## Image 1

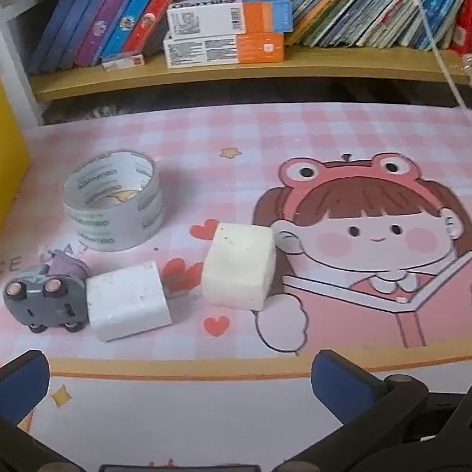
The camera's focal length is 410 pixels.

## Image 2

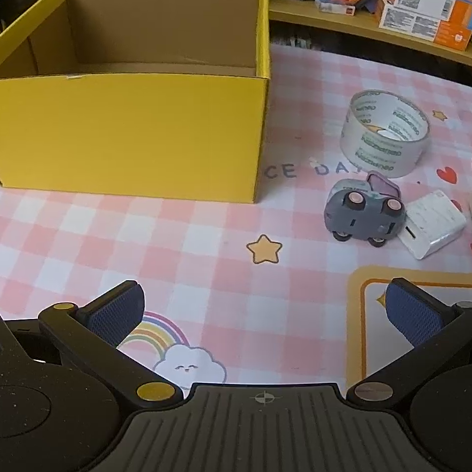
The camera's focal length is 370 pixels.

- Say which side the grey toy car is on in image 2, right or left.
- Right.
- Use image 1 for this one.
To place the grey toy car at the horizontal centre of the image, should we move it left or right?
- Right.
